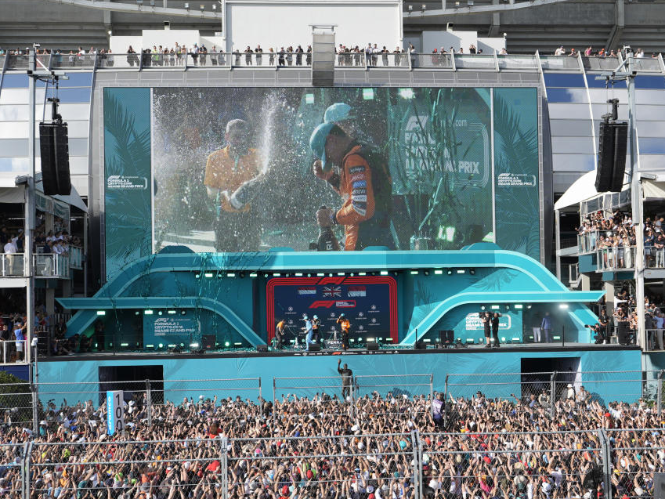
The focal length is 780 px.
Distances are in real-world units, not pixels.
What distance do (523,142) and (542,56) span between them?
847 centimetres

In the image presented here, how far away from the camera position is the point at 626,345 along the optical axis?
2929 centimetres

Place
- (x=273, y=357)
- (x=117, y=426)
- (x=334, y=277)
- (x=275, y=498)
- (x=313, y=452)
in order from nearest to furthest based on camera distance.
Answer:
(x=275, y=498) → (x=313, y=452) → (x=117, y=426) → (x=273, y=357) → (x=334, y=277)

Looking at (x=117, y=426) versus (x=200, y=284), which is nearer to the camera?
(x=117, y=426)

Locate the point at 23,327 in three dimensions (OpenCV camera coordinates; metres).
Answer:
(-11.59, 2.94, 29.53)

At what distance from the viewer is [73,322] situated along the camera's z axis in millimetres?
32415

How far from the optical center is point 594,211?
3399 cm

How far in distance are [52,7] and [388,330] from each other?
3530 cm

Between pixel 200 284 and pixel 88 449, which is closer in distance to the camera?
pixel 88 449

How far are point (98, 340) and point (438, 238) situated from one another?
50.6ft

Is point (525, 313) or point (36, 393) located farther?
point (525, 313)

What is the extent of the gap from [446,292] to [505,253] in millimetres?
3128

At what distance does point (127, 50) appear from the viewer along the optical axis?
45.6 meters

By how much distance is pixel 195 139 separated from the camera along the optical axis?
117 feet

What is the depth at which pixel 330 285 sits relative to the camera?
34.2m

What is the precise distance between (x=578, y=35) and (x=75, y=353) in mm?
42652

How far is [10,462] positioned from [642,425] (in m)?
12.5

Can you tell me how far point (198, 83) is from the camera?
3920cm

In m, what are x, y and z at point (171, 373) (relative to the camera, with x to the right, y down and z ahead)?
(-5.94, 4.55, 28.92)

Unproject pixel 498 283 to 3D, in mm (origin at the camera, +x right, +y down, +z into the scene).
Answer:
(7302, 1481, 34454)

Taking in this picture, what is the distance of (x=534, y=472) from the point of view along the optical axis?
12723 millimetres

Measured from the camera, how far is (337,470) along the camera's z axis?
41.6 feet

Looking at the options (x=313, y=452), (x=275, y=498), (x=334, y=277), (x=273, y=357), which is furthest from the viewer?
(x=334, y=277)
